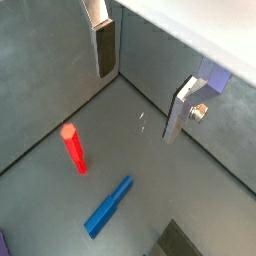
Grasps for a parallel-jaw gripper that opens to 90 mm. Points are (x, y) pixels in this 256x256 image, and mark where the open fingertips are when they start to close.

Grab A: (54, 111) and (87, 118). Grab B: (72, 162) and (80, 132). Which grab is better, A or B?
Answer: B

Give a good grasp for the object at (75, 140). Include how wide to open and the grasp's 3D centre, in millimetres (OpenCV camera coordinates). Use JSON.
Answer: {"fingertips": [[60, 153], [85, 138]], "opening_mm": 43, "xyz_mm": [-84, 21, 257]}

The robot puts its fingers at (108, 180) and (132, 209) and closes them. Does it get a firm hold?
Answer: Yes

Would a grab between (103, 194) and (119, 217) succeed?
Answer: Yes

